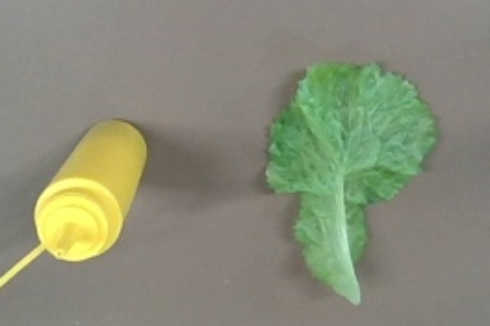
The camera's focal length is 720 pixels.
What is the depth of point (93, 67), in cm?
51.4
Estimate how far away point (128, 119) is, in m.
0.523
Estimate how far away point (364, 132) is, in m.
0.510
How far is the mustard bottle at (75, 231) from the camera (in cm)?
37.7
